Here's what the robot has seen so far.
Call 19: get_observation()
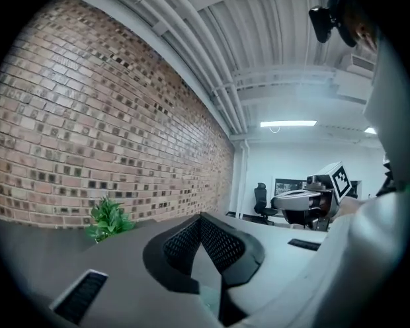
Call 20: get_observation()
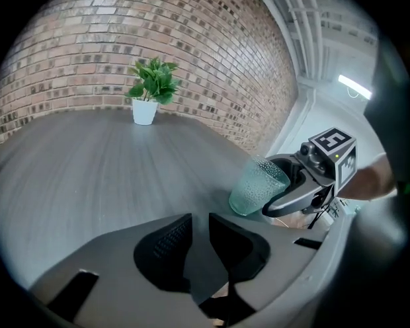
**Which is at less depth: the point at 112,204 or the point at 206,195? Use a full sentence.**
Of the point at 112,204 and the point at 206,195, the one in front from the camera's view is the point at 112,204.

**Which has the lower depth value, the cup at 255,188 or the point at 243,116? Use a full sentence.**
Of the cup at 255,188 and the point at 243,116, nearest the camera position is the cup at 255,188.

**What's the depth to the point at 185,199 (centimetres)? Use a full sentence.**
In camera coordinates, the point at 185,199 has a depth of 16.2 cm.

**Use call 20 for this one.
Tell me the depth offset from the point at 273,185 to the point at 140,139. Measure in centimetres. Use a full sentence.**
Along the depth axis, the point at 140,139 lies beyond the point at 273,185 by 14.5 cm.

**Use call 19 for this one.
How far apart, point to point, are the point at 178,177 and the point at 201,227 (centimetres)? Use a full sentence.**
Measured point to point, the point at 178,177 and the point at 201,227 are 102.5 cm apart.

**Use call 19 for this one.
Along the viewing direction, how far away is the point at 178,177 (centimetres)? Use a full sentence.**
Judging by eye, the point at 178,177 is 108.0 cm from the camera.

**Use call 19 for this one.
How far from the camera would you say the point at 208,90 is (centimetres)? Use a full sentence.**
The range from the camera to the point at 208,90 is 154.2 cm.

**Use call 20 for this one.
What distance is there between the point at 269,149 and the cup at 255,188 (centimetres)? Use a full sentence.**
Measured point to point, the point at 269,149 and the cup at 255,188 are 321.8 cm apart.

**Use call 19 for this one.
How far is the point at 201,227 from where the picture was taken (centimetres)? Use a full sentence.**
The point at 201,227 appears at a camera distance of 10.0 cm.

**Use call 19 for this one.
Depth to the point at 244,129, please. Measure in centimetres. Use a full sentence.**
Seen from the camera, the point at 244,129 lies at a depth of 248.8 cm.

